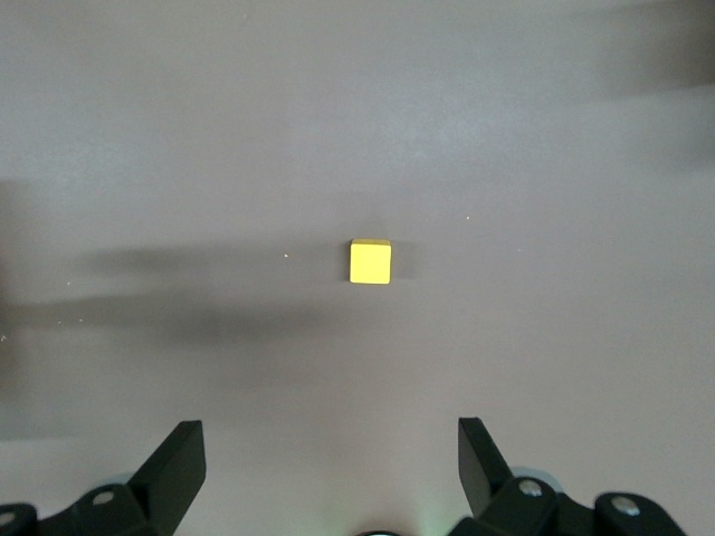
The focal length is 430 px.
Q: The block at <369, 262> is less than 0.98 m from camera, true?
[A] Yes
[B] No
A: A
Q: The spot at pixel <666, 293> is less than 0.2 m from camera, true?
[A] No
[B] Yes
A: A
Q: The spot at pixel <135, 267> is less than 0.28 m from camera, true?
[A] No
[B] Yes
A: A
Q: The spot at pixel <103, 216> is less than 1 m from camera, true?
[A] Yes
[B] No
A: A
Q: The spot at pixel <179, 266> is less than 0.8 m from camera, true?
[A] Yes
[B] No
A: A
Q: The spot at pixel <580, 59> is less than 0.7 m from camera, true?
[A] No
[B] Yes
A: B
